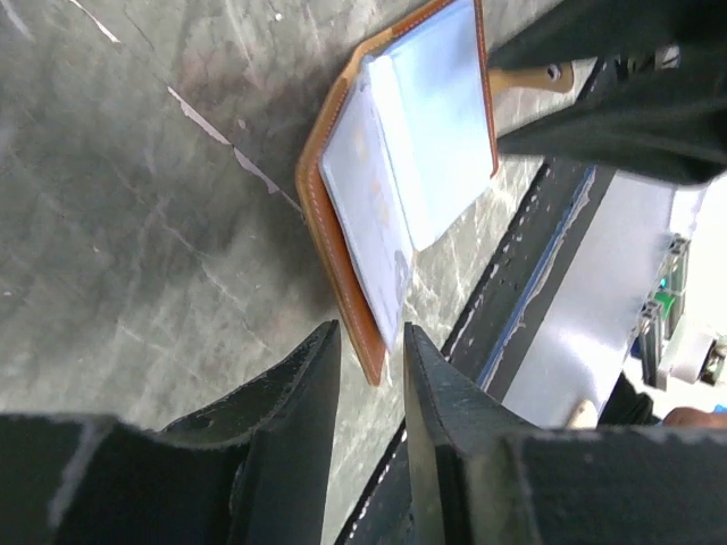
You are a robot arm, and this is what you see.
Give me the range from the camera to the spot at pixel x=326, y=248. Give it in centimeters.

Roughly 14.8cm

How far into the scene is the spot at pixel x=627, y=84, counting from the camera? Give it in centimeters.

Roughly 15.2cm

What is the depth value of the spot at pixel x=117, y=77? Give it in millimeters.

Roughly 133mm

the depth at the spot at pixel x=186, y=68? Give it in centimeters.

Roughly 14.5cm

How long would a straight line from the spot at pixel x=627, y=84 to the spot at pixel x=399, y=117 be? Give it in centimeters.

Roughly 8.6cm

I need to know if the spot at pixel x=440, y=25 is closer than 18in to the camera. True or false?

True

